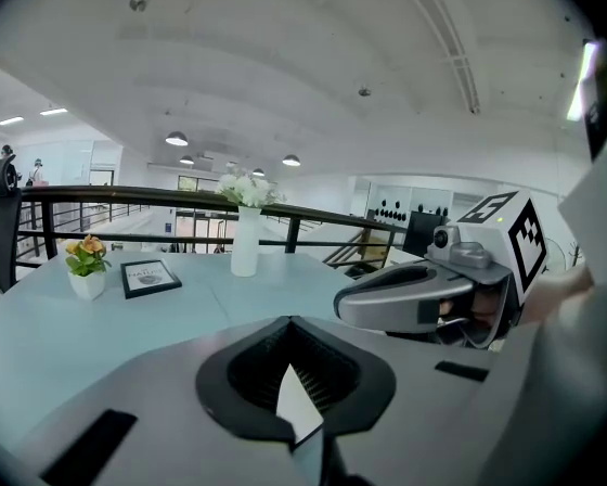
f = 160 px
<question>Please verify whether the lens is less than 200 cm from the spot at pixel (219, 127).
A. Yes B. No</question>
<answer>B.</answer>
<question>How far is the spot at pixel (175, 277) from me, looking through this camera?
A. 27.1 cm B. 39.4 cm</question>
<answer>B.</answer>
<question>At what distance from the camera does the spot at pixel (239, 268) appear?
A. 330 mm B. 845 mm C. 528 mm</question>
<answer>C.</answer>
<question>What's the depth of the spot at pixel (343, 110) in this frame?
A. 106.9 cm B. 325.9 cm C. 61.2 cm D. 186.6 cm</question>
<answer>B.</answer>
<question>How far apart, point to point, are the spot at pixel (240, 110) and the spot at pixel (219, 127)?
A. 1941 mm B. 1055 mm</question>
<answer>B.</answer>
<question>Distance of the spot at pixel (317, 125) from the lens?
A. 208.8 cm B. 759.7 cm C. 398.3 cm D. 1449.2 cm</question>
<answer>C.</answer>
